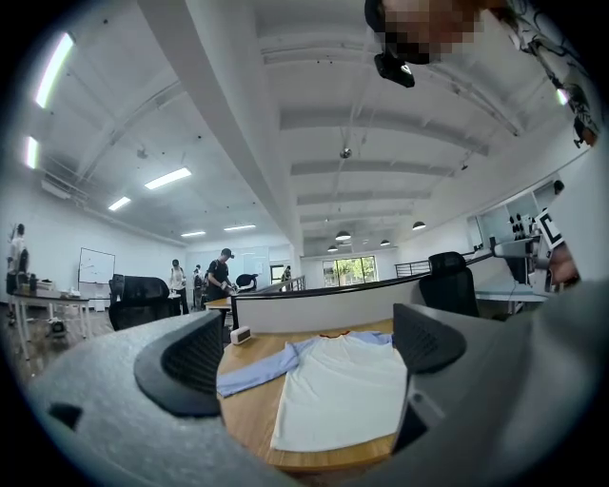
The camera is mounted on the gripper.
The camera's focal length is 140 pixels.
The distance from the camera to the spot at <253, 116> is 1043 mm.
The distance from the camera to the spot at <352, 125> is 2111 mm.
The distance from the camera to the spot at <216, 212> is 4841 mm.
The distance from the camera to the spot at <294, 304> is 912 mm.
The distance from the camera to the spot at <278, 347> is 659 mm.
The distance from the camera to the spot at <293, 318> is 891 mm.
